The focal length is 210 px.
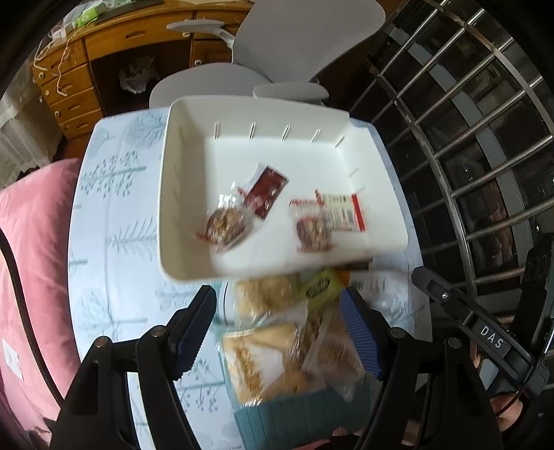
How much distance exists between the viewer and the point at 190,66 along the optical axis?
694 millimetres

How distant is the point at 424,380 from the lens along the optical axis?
31.5 cm

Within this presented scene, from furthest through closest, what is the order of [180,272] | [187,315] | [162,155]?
[180,272] → [162,155] → [187,315]

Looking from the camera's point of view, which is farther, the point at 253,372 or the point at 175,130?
the point at 175,130

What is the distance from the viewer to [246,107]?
0.906 feet

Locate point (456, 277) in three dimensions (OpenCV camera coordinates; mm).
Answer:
(491, 117, 421)

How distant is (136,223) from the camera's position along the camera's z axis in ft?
0.83

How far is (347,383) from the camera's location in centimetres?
21.5

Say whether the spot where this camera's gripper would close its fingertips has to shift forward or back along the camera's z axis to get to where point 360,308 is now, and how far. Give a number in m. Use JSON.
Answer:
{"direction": "back", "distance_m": 0.039}

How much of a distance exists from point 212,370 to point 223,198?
0.24 m

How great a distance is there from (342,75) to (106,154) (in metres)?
0.82

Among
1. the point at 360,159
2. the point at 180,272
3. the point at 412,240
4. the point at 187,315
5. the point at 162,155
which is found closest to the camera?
the point at 187,315

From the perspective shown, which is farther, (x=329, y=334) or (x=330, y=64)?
(x=330, y=64)

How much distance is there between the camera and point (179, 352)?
66mm

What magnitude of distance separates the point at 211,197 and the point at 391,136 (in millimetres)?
600

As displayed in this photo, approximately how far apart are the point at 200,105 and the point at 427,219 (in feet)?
2.02

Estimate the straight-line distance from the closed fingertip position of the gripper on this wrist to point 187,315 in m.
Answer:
0.06

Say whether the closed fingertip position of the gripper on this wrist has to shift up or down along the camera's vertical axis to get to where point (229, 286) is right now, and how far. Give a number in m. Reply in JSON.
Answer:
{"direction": "down", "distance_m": 0.033}

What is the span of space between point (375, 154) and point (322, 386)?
364 mm

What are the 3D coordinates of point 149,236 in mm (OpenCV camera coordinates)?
(-173, 3, 256)

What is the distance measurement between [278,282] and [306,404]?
0.667ft

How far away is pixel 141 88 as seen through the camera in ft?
2.82

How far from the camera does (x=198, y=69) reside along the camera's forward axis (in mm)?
612

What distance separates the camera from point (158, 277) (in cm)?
24.5

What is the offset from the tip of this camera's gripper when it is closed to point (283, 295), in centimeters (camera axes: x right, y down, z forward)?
(0.9, 4.1, 12.8)

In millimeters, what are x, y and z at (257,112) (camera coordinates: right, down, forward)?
(-30, -187, 289)

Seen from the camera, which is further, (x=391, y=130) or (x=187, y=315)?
(x=391, y=130)
